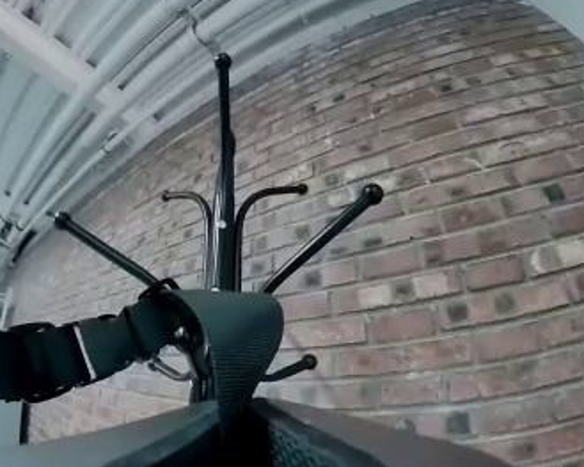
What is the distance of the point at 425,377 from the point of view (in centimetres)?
39.7

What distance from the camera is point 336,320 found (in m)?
0.50

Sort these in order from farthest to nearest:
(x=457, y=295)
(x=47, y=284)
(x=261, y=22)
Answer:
(x=47, y=284) > (x=261, y=22) > (x=457, y=295)

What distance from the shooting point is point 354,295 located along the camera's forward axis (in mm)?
513

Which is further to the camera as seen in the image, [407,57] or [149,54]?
[149,54]

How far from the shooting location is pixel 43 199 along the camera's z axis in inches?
58.41

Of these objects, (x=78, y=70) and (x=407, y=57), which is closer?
(x=407, y=57)

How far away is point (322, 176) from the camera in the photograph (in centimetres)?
67.9

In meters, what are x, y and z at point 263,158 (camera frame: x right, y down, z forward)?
(-0.083, -0.229, 0.812)

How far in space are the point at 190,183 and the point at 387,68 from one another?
2.487 feet

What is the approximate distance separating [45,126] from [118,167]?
2.609 ft

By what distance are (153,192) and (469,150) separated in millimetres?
1104

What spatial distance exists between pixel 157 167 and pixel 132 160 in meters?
0.37

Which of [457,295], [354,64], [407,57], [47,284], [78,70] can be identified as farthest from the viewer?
[47,284]

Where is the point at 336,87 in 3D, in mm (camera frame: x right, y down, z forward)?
(149, -460, 817)

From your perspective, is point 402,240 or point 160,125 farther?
point 160,125

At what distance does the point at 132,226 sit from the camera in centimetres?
102.9

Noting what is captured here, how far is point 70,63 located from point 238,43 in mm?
992

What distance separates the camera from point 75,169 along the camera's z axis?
1.37 meters

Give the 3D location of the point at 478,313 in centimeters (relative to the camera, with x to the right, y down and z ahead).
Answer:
(31.8, 12.5, 40.7)

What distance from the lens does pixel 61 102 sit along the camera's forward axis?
1.31 metres

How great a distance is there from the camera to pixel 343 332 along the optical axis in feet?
1.60

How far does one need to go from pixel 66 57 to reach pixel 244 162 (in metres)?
1.31
